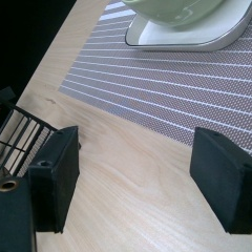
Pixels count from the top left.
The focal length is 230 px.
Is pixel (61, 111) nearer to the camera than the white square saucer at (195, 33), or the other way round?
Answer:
the white square saucer at (195, 33)
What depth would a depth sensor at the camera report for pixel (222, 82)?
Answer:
about 19.1 centimeters
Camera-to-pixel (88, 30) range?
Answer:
about 43.2 centimeters
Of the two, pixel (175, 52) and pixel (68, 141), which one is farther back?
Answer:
pixel (175, 52)
